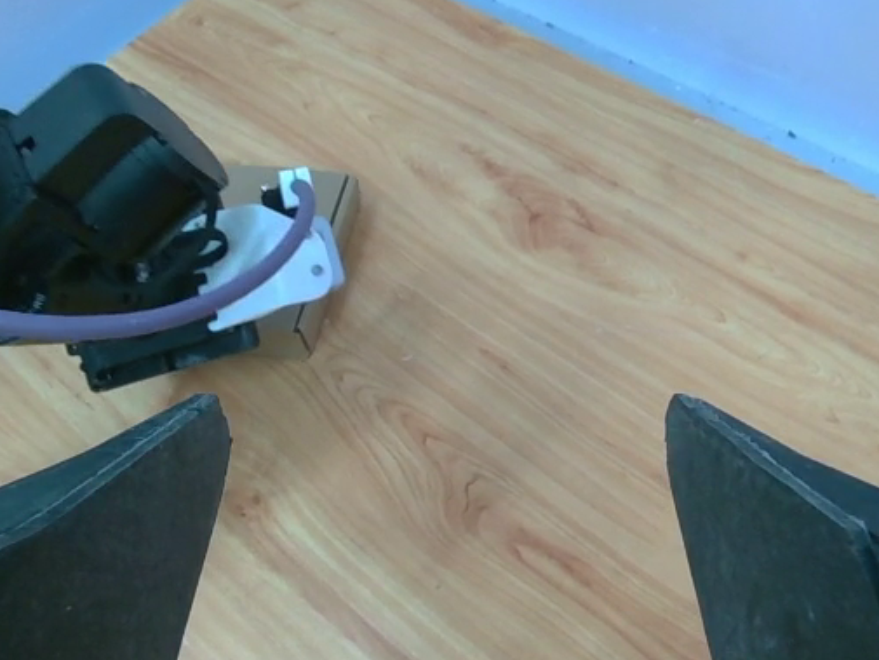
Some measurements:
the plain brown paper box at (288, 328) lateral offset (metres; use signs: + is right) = -0.096
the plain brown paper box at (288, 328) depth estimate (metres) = 0.474
